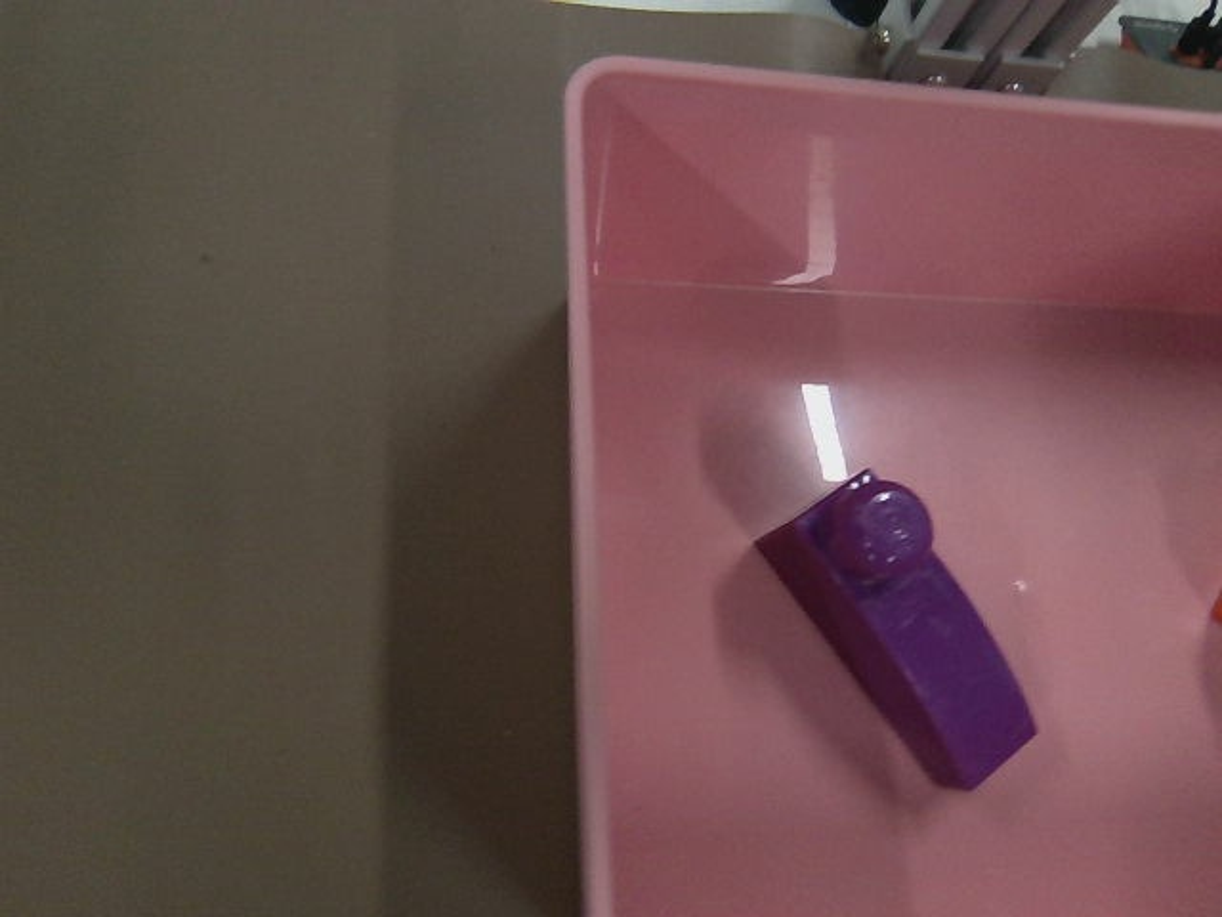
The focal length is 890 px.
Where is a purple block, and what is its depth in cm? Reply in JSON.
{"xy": [854, 558], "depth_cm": 24.7}
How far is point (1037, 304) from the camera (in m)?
0.334
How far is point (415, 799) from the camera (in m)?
0.262
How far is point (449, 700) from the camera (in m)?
0.270
